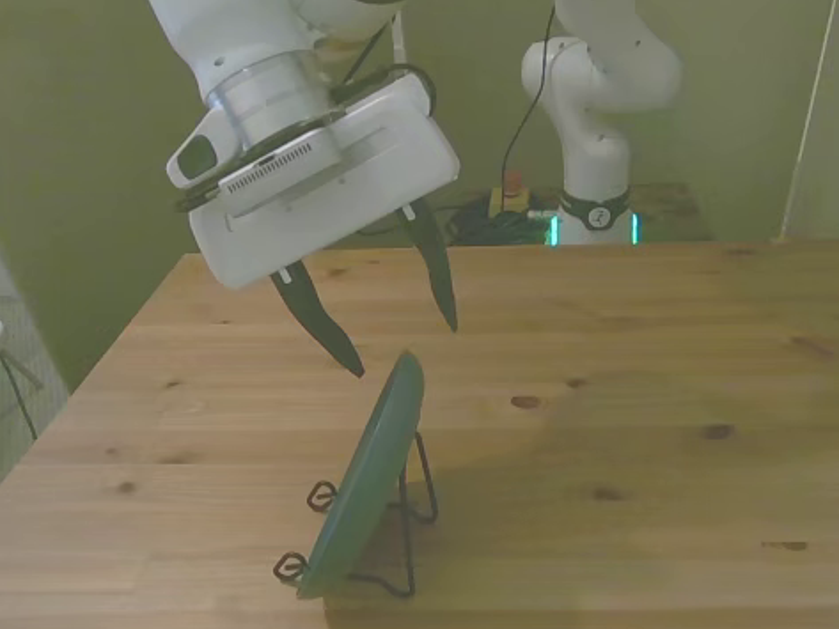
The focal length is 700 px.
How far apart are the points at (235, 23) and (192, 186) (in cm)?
11.8
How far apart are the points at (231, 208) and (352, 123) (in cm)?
11.1
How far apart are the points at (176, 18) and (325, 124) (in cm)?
11.4
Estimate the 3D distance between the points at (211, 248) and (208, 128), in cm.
8.8
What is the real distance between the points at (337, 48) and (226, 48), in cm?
10.7
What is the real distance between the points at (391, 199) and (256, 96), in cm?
11.0
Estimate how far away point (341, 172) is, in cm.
49.2
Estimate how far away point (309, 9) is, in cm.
50.0
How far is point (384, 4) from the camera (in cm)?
48.8
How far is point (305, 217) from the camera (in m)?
0.500
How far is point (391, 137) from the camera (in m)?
0.486
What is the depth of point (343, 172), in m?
0.492
